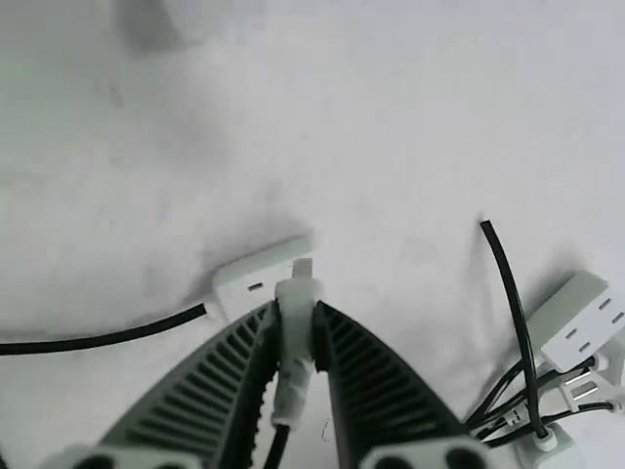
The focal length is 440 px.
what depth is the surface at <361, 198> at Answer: 20.9 cm
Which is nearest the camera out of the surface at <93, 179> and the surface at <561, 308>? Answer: the surface at <93, 179>
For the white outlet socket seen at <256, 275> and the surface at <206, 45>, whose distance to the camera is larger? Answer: the white outlet socket seen at <256, 275>
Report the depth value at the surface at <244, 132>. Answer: 19.2 cm
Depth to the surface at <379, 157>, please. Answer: 20.3 cm
